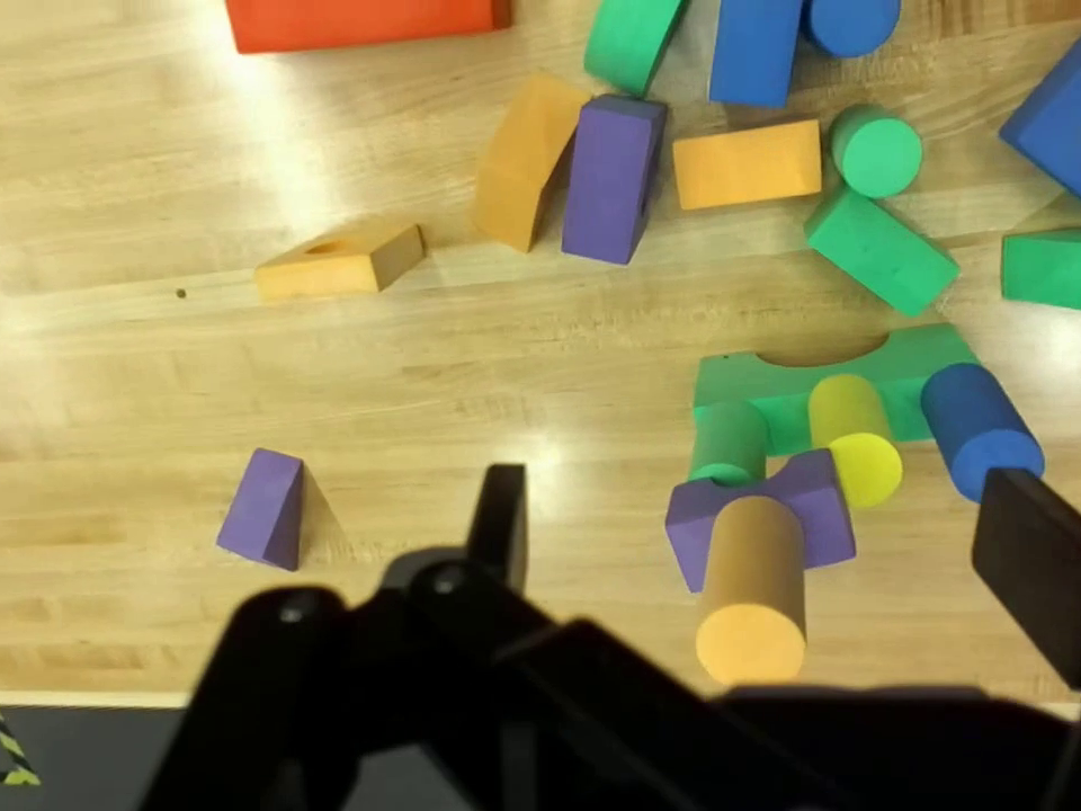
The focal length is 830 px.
> Which is closer to the camera if you compare the top cylinder and the tabletop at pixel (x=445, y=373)?
top cylinder
> Give me the depth of the toy blocks. [centimetres] Just the number.
43.2
> What is the length of one of the toy blocks at its widest or tallest, whichever is longer (centimetres)? Just the number.
7.6
> What width must the gripper clear to close on one of the toy blocks (centimetres)? Just the number.
3.7
